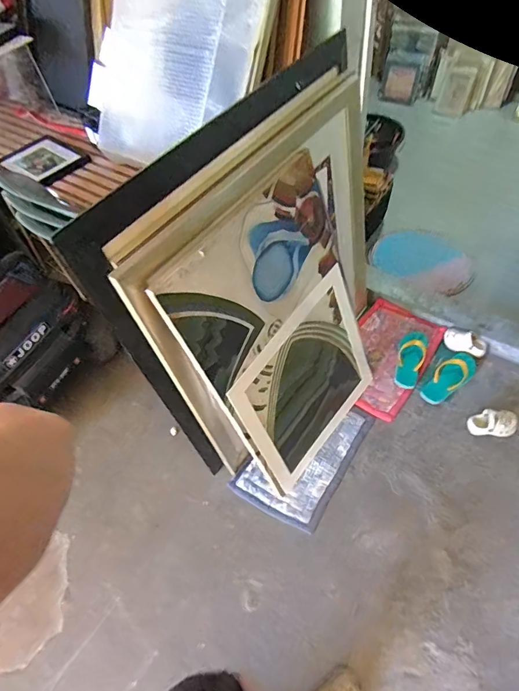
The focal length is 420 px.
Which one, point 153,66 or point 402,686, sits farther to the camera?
point 153,66

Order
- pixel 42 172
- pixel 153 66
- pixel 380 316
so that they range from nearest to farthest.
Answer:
1. pixel 153 66
2. pixel 42 172
3. pixel 380 316

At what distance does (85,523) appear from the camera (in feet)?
4.72

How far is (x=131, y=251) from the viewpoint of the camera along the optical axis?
34.37 inches

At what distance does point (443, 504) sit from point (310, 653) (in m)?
0.63

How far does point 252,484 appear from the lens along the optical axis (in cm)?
148.6

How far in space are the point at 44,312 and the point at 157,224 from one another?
2.434 feet

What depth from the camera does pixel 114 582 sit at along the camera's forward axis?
1.37 metres

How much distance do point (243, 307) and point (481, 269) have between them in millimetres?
1460

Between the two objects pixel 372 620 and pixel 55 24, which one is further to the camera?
pixel 55 24

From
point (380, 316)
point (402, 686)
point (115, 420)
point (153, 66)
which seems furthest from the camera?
point (380, 316)

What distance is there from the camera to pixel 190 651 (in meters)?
1.23

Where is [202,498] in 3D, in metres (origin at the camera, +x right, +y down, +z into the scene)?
(-0.198, 0.530, 1.468)

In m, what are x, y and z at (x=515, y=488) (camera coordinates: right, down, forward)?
(0.908, 0.506, 1.502)

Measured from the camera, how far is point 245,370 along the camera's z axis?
1.14m

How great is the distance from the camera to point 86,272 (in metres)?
1.53

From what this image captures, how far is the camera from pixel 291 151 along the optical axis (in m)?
1.11

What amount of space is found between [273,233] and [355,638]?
3.808 feet

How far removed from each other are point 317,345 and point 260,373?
27.5 centimetres

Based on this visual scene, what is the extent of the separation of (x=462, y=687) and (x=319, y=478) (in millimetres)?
663

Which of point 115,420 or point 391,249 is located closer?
point 115,420

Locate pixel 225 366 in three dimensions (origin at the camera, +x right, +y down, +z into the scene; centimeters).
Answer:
(-8.7, 5.4, 109.2)

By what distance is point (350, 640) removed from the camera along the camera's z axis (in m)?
1.21
